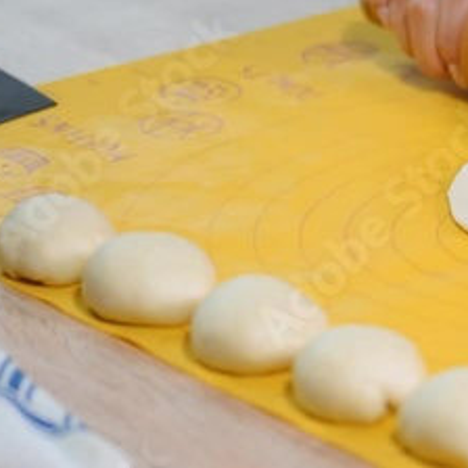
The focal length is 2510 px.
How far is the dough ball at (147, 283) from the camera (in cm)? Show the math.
Endpoints: (80, 278), (215, 278)
Physical span ≈ 5.5 cm
Span in pixels = 215 - 80 = 135 px
Depth = focal length × physical span / span in pixels = 2510 × 5.5 / 135 = 102.3 cm
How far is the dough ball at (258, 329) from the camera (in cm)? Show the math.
Endpoints: (189, 323), (327, 323)
Physical span ≈ 5.5 cm
Span in pixels = 327 - 189 = 138 px
Depth = focal length × physical span / span in pixels = 2510 × 5.5 / 138 = 100.0 cm
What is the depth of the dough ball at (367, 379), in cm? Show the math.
Endpoints: (292, 372), (426, 372)
Physical span ≈ 5.2 cm
Span in pixels = 426 - 292 = 134 px
Depth = focal length × physical span / span in pixels = 2510 × 5.2 / 134 = 97.4 cm
